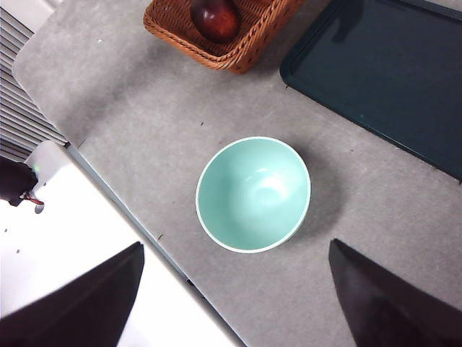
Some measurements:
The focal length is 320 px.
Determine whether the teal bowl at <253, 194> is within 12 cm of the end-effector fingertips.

No.

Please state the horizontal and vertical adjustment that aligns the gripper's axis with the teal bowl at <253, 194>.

Right 1.8 cm, down 8.7 cm.

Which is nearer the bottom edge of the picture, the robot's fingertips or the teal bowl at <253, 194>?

The robot's fingertips.

